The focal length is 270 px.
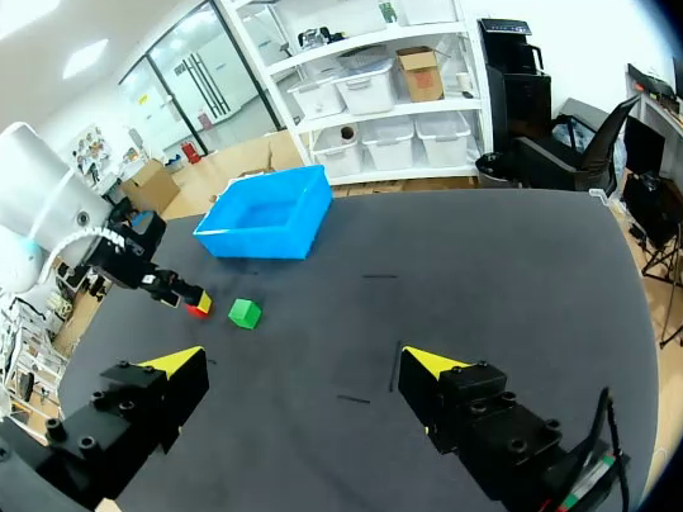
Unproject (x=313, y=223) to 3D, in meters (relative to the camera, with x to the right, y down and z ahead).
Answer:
(-0.045, -0.053, 0.435)

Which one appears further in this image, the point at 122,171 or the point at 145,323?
the point at 122,171

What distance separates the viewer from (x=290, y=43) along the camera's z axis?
1204 millimetres

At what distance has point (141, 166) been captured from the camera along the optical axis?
2892 millimetres

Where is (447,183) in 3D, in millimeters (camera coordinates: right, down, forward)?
(667, -448, 1533)

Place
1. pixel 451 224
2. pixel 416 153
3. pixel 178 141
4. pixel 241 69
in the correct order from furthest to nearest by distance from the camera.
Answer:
pixel 178 141 > pixel 241 69 > pixel 416 153 > pixel 451 224

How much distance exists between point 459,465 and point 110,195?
4441mm

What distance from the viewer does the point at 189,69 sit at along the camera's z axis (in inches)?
105.40

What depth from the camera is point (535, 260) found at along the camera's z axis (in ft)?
0.923

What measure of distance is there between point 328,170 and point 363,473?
1.669m

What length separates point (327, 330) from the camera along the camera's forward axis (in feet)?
1.042

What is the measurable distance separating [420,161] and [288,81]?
97.22 inches

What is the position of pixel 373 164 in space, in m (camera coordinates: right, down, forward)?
(0.204, -0.570, 1.598)

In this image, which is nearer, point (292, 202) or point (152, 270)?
point (152, 270)

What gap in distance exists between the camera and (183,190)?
2.998 m

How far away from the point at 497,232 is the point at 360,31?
5.044 feet

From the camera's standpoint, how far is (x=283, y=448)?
0.744 ft

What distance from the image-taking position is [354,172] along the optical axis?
1637mm

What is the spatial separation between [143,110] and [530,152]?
5145mm

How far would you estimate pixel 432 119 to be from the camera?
139.1 centimetres

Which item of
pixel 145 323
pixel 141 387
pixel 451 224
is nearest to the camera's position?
pixel 141 387

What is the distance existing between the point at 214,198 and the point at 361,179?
3.559 ft

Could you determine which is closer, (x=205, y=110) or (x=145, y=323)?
(x=145, y=323)
